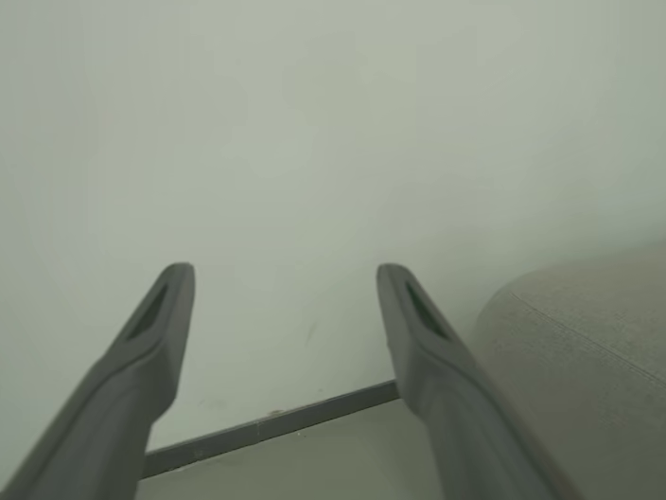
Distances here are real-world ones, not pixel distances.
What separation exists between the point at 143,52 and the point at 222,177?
0.608 ft

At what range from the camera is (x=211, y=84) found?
1.916 ft

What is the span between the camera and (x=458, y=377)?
0.070 metres

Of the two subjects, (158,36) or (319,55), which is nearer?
(158,36)

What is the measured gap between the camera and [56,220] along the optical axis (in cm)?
55.7

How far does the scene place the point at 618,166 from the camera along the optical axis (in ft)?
3.117

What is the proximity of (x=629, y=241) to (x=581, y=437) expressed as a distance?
694 millimetres

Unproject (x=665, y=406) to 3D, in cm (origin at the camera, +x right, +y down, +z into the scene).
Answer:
(31.0, 14.7, 44.3)

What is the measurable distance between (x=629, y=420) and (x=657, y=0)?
77.2 cm

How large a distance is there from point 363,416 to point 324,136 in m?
0.527

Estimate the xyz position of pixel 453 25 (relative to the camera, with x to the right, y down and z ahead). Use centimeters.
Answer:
(17.9, -33.5, 69.2)

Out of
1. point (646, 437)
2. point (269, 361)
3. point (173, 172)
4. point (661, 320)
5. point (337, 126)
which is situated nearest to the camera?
point (646, 437)

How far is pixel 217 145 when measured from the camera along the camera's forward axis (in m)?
0.613

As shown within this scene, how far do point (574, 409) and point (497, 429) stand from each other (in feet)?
1.755

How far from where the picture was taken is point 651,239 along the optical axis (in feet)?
3.510

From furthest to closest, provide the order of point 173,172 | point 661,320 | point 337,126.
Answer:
point 337,126 → point 173,172 → point 661,320

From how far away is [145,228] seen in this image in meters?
0.608

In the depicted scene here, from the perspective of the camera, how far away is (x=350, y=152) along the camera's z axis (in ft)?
2.294

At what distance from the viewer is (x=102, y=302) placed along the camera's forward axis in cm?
61.4

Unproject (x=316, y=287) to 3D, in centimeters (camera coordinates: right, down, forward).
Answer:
(-2.8, 6.2, 75.6)

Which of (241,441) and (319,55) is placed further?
(241,441)

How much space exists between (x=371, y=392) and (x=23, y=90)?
739mm

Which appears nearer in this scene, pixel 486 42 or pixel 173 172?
pixel 173 172
